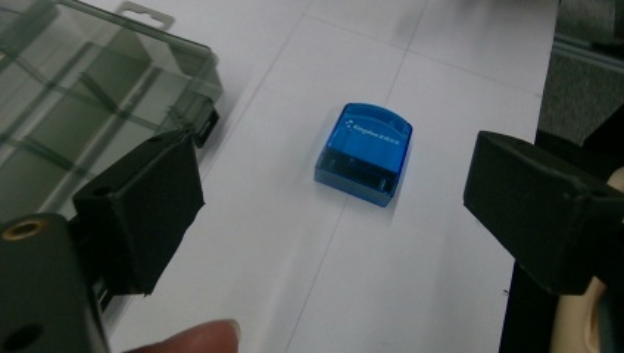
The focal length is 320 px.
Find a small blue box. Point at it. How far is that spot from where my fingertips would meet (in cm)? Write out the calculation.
Where the fingertips would meet: at (326, 162), depth: about 10.8 cm
Small blue box: at (364, 152), depth: about 20.0 cm
Ahead = object depth - fingertip depth = 20.0 - 10.8 = 9.2 cm
Right of the fingertips: about 2.8 cm
Down from the fingertips: about -1.1 cm
Total distance = sqrt(ahead^2 + right^2 + down^2) = sqrt(9.2^2 + 2.8^2 + (-1.1)^2) = 9.7 cm
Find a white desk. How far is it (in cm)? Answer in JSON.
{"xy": [458, 88], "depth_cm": 24.7}
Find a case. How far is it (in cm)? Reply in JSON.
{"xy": [90, 103], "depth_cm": 20.6}
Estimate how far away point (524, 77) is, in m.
0.25
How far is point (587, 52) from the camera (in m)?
1.13
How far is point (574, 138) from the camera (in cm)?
104.5
